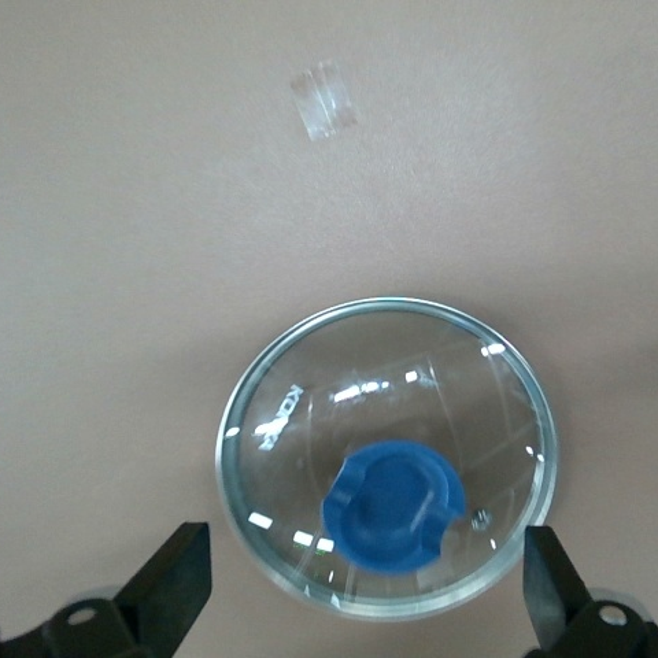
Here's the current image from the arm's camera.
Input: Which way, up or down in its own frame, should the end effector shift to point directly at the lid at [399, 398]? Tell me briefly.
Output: You'd move up.
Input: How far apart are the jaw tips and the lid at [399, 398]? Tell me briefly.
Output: The lid is 10.7 cm away.
